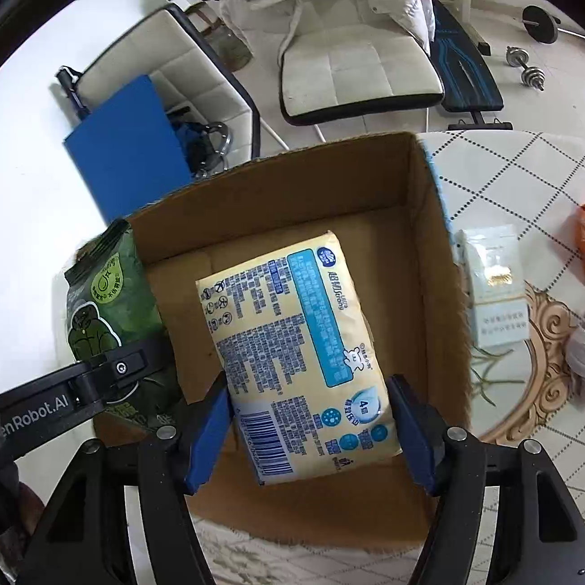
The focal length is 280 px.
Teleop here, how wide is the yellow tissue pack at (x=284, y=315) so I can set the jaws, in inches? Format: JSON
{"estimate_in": 2.2}

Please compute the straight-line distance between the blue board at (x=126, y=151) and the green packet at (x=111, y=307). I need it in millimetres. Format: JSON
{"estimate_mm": 662}

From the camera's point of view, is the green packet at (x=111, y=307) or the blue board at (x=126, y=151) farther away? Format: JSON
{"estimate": "blue board"}

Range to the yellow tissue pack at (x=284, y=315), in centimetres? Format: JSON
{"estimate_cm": 9.8}

